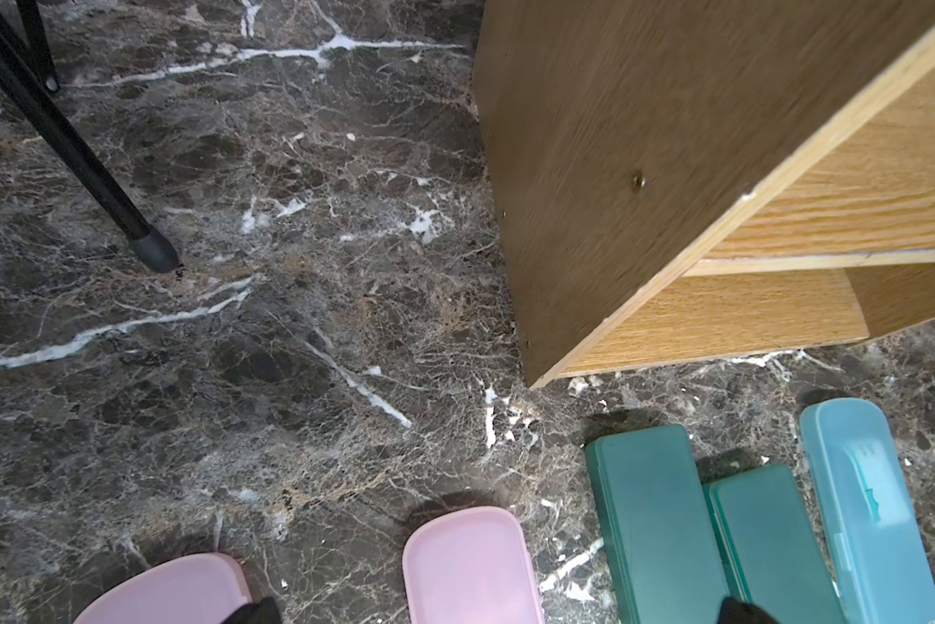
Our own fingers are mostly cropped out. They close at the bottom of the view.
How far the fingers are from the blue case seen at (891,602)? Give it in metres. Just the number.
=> 0.365
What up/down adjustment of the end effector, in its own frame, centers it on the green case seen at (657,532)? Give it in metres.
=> down 0.120
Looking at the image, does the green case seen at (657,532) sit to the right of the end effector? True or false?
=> true
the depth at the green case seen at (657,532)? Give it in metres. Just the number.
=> 0.278
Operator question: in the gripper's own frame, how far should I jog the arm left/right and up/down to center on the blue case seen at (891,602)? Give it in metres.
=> right 0.276, down 0.188
